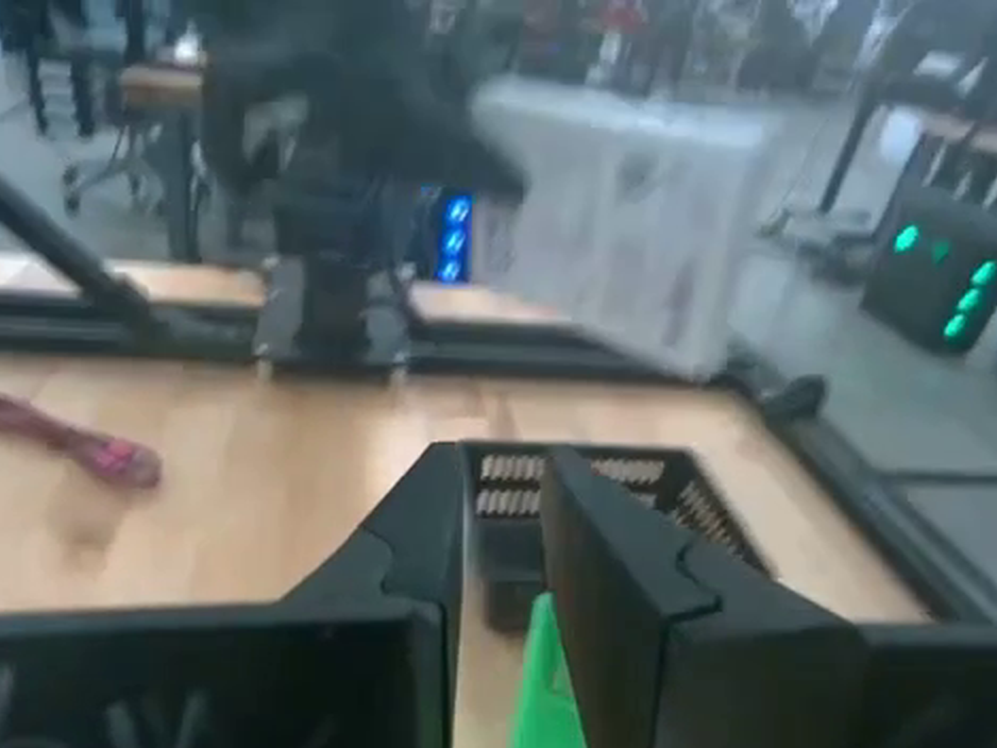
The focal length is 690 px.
Input: Must the end effector translate rightward to align with the black basket @ (660, 474)? Yes or no?
Output: Yes.
Input: From this vantage point, how far off is the black basket @ (660, 474) (cm)? Just the number.
Output: 43.9
